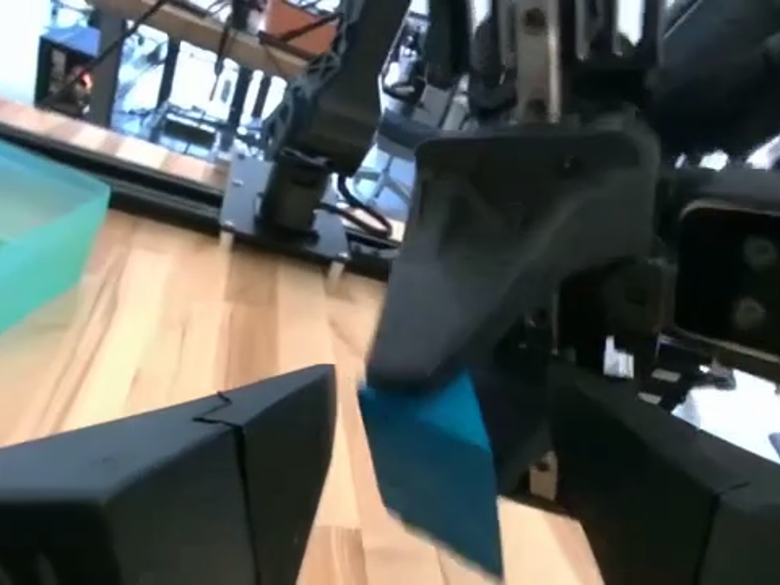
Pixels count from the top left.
the blue block left/right from fingers: 3 mm to the left.
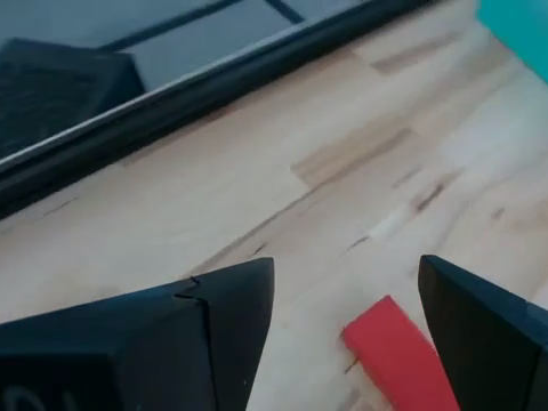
the red block at (x=401, y=349) left/right from fingers: 32 mm to the right.
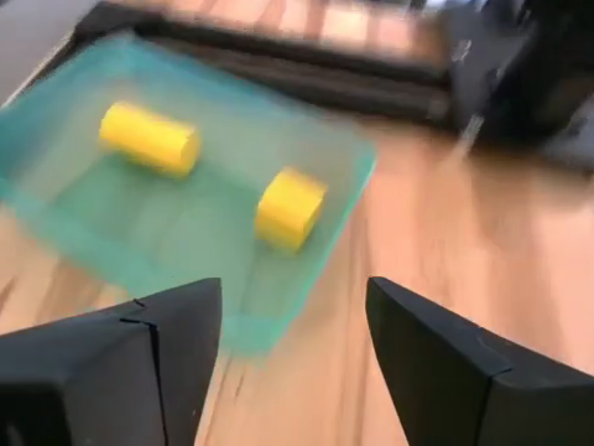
the tray at (x=167, y=236) left/right from fingers: 64 mm to the left.
